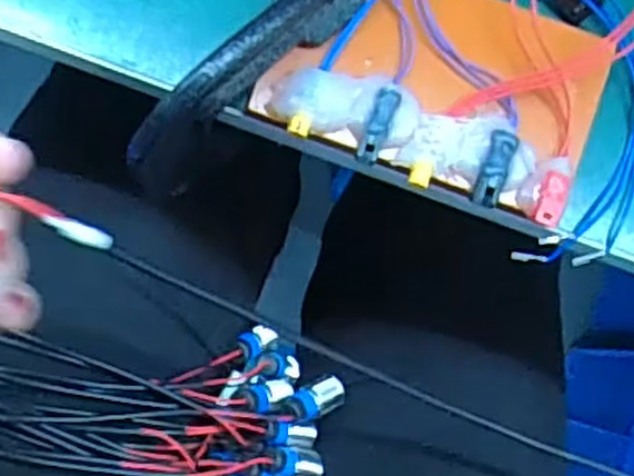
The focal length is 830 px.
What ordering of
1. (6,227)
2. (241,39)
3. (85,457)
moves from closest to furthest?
(6,227), (241,39), (85,457)

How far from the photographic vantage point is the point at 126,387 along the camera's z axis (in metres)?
0.406

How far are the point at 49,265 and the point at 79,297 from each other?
0.022m

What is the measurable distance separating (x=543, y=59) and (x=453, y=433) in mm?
219

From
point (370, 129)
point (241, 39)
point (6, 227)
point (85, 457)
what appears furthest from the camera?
point (85, 457)

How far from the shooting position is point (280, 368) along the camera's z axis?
47.7cm

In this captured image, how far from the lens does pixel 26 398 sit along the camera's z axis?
1.285ft

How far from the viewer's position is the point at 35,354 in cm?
39.6

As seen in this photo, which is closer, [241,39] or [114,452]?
[241,39]

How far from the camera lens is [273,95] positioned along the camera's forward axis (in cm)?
28.8

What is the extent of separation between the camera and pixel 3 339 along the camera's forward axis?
1.279 ft

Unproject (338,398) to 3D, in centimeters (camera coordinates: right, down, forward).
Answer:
(1.2, 9.0, 46.4)

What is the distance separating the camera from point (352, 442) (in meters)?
0.459

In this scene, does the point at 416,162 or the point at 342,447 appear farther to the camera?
the point at 342,447

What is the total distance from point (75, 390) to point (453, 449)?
19.5cm

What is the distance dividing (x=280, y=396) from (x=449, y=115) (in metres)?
0.220

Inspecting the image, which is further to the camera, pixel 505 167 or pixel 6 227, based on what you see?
pixel 505 167

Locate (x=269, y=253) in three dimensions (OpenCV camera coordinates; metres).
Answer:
(-0.029, 0.009, 0.510)

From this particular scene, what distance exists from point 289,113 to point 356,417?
230mm

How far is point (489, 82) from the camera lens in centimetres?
29.5

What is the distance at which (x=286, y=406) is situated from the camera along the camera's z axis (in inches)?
17.62

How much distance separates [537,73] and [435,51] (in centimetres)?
3.6

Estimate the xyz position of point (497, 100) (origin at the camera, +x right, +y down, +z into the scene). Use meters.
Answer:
(0.063, -0.048, 0.296)
